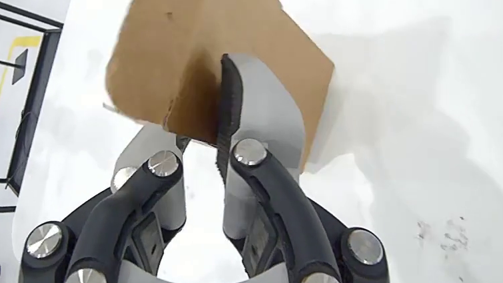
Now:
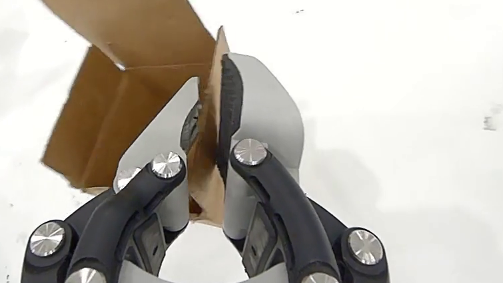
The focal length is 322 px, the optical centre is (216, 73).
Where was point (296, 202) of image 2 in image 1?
on the gripper
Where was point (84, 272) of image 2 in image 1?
on the gripper
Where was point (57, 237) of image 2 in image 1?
on the gripper
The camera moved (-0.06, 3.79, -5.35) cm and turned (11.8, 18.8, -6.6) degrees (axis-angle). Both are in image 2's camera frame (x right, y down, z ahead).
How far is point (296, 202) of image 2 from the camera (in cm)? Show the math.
In image 1: it moves with the camera, so can't triangulate
Estimated depth ≈ 7.3 cm
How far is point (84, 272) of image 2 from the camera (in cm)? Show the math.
In image 1: it moves with the camera, so can't triangulate
Estimated depth ≈ 5.9 cm
